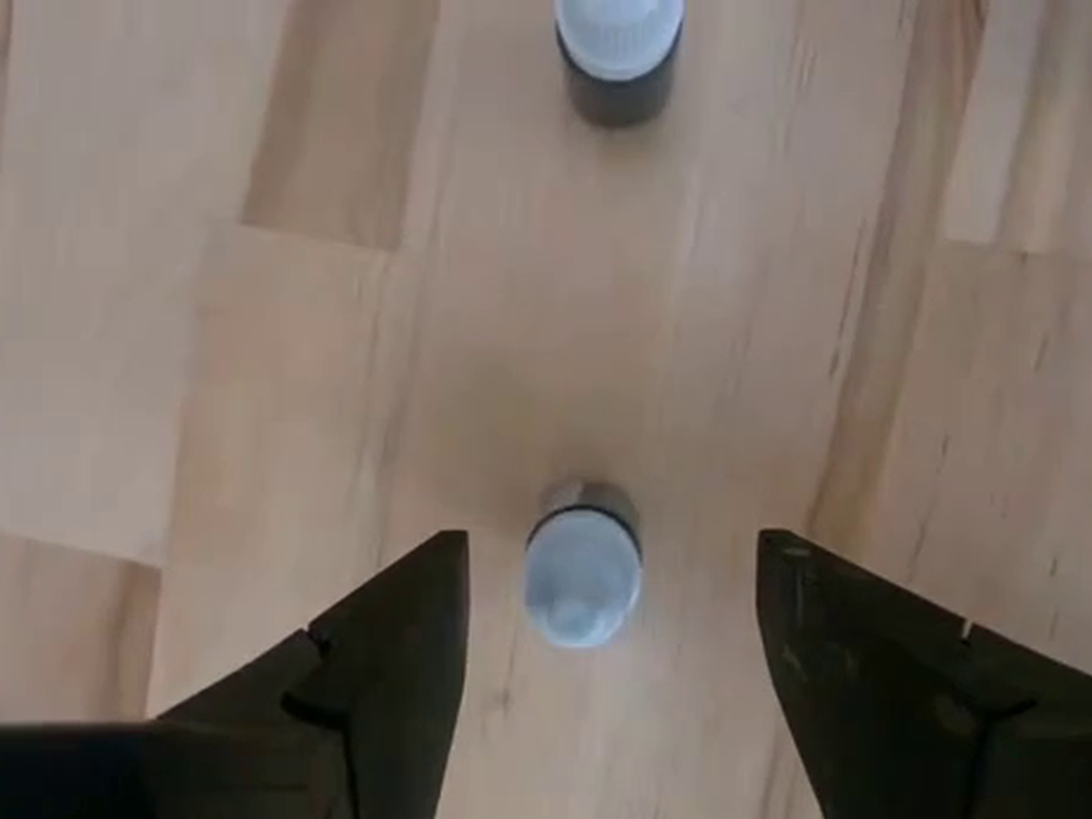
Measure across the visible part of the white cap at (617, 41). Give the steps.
True size ≈ 1.5 cm
Endpoints: (562, 41), (673, 41)
Size in the image = 673 - 562 = 111 px
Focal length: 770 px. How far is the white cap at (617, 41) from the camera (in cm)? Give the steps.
Distance from the camera = focal length × true size / size in the image = 770 × 1.5 / 111 = 10.4 cm
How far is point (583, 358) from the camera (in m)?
0.14
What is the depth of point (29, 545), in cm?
15.5
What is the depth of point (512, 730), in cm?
15.0
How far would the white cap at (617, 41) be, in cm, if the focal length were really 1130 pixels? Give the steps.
Distance from the camera = focal length × true size / size in the image = 1130 × 1.5 / 111 = 15.3 cm
